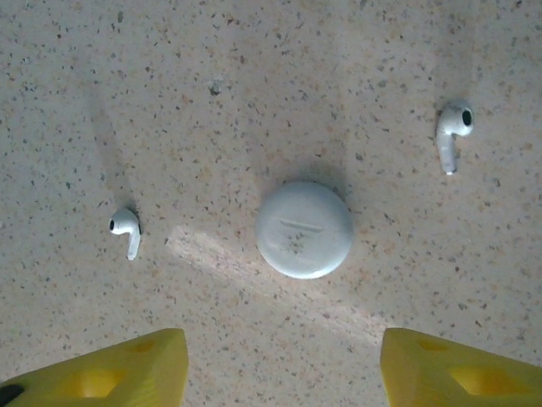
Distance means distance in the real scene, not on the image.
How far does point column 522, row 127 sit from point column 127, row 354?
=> 17.5 centimetres
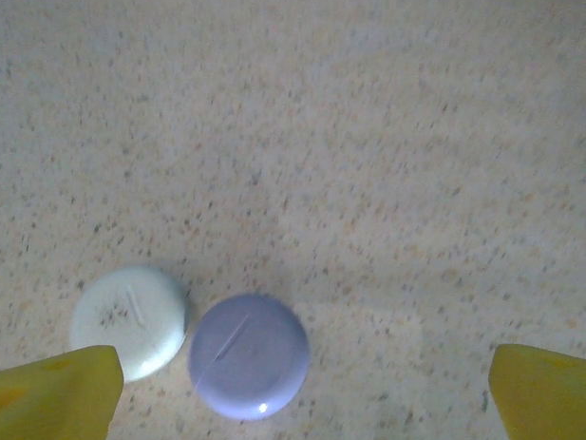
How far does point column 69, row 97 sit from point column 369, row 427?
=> 26.4 centimetres
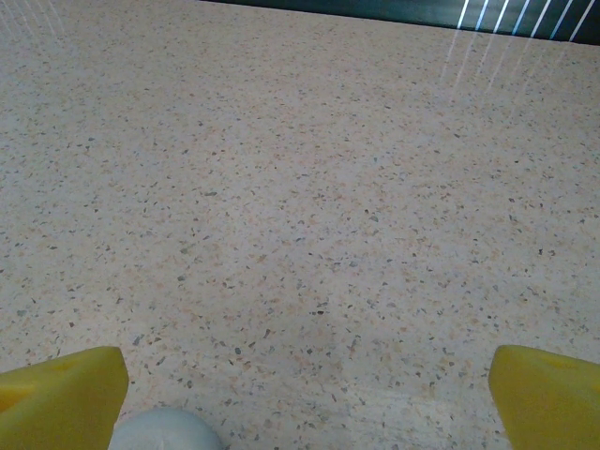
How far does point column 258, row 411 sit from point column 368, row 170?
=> 16.1 centimetres
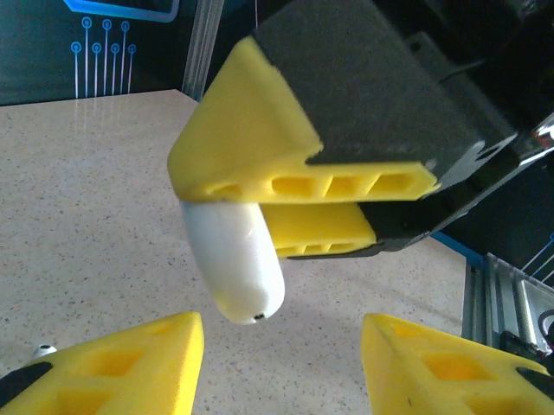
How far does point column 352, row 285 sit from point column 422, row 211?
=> 32.5 centimetres
